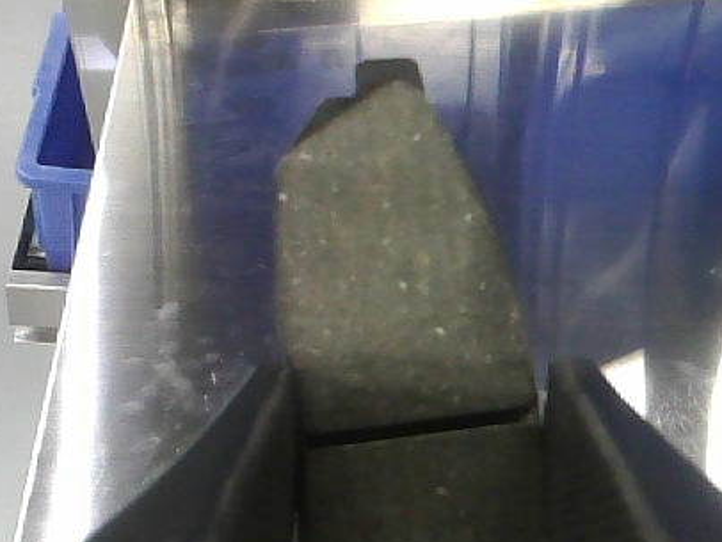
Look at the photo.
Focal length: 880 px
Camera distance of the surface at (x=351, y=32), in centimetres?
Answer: The camera is 52.2 centimetres from the surface at (x=351, y=32).
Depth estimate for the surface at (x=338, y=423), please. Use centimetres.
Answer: Looks like 11.1 centimetres.
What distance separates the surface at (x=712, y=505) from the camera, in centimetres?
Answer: 8.0 centimetres.
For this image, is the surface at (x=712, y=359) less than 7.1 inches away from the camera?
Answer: nope
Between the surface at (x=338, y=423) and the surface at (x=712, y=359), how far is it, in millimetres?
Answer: I'd say 328 millimetres.
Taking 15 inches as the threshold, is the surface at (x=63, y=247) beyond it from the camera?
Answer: yep
